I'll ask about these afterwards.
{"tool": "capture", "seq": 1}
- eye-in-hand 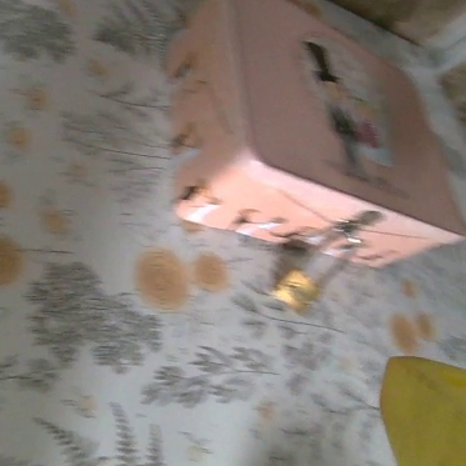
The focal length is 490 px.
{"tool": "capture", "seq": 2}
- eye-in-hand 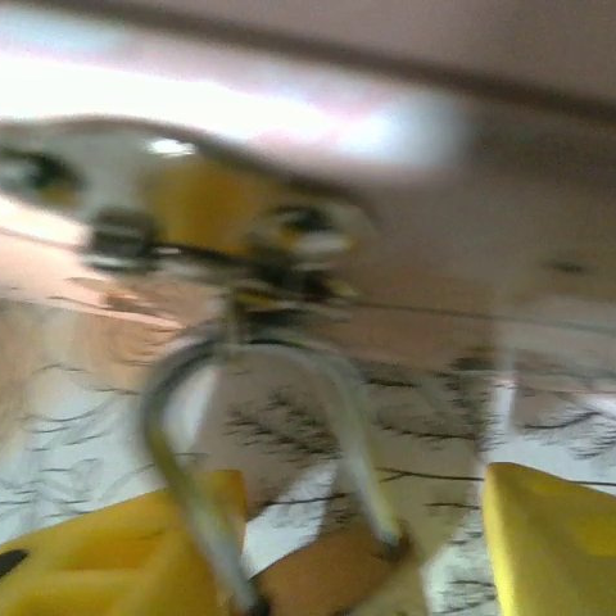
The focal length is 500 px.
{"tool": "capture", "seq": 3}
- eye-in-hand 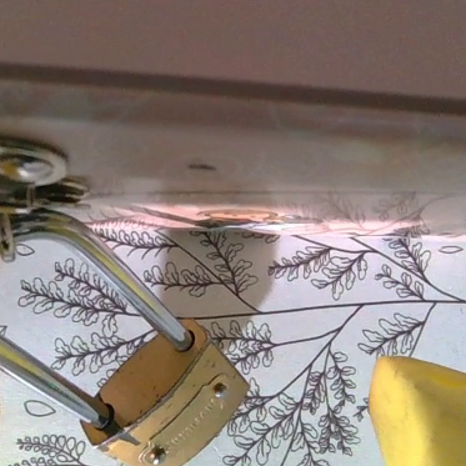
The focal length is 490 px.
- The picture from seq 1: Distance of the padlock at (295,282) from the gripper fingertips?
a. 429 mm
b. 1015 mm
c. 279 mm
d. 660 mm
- c
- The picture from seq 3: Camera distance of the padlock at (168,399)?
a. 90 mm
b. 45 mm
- a
